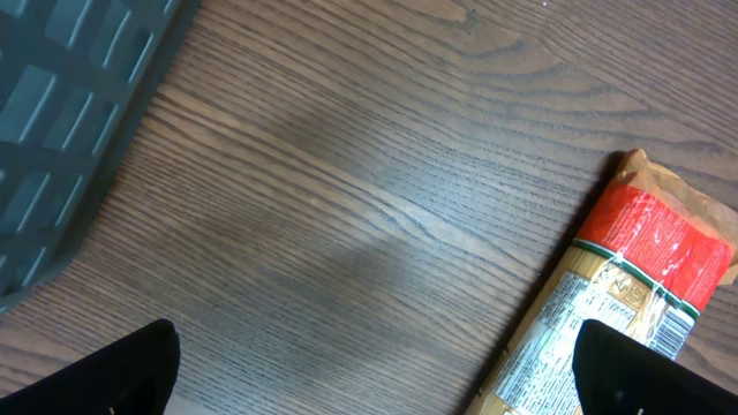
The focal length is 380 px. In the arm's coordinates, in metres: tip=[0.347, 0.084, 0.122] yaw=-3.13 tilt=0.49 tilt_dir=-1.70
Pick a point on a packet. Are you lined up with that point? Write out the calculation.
Packet: pixel (649, 258)
Going straight down, the gripper lands at: (352, 269)
Offset right in the image ≈ 0.162 m
Offset up in the image ≈ 0.010 m
Image right, in the arm's axes = (cos(yaw), sin(yaw)) = (cos(-3.13), sin(-3.13)) = (-1.000, -0.012)
Image up, in the arm's axes = (-sin(yaw), cos(yaw)) = (0.012, -1.000)
Move = offset right × image right + offset up × image up = 0.162 × (-1.000, -0.012) + 0.010 × (0.012, -1.000) = (-0.162, -0.012) m
Goal = tip + move = (0.347, 0.084) + (-0.162, -0.012) = (0.185, 0.072) m
Length of the move = √((-0.162)² + (-0.012)²) = 0.162 m
Lined up (within 0.02 m)? 0.162 ≥ 0.02, so no
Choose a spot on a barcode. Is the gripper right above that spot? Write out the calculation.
Barcode: pixel (675, 326)
Going straight down, the gripper lands at: (352, 269)
Offset right in the image ≈ 0.180 m
Offset up in the image ≈ -0.028 m
Image right, in the arm's axes = (cos(yaw), sin(yaw)) = (cos(-3.13), sin(-3.13)) = (-1.000, -0.012)
Image up, in the arm's axes = (-sin(yaw), cos(yaw)) = (0.012, -1.000)
Move = offset right × image right + offset up × image up = 0.180 × (-1.000, -0.012) + (-0.028) × (0.012, -1.000) = (-0.180, 0.026) m
Goal = tip + move = (0.347, 0.084) + (-0.180, 0.026) = (0.167, 0.110) m
Length of the move = √((-0.180)² + 0.026²) = 0.182 m
Lined up (within 0.02 m)? 0.182 ≥ 0.02, so no
